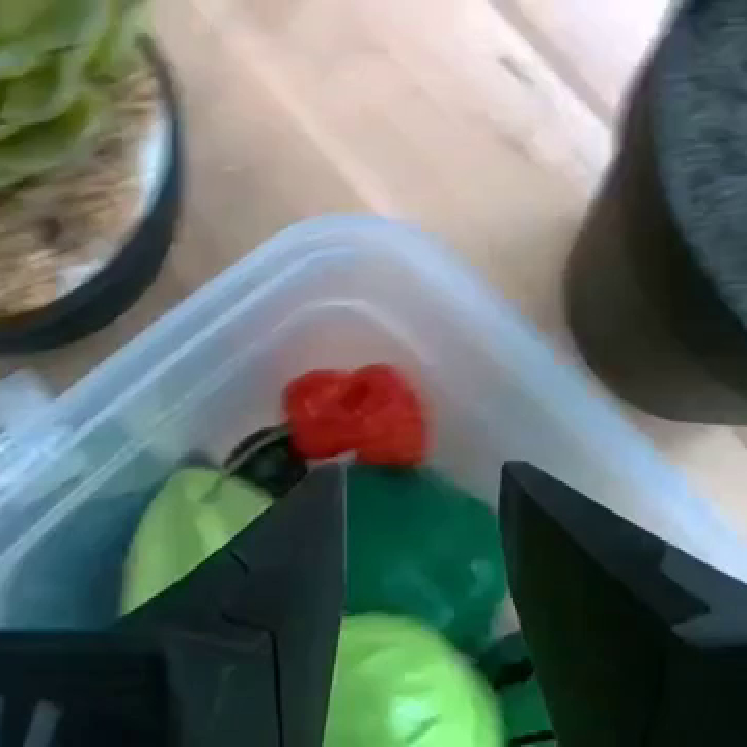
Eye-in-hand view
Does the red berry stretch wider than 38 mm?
no
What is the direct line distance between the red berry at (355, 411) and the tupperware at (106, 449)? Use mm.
60
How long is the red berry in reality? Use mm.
35
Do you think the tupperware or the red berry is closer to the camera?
tupperware
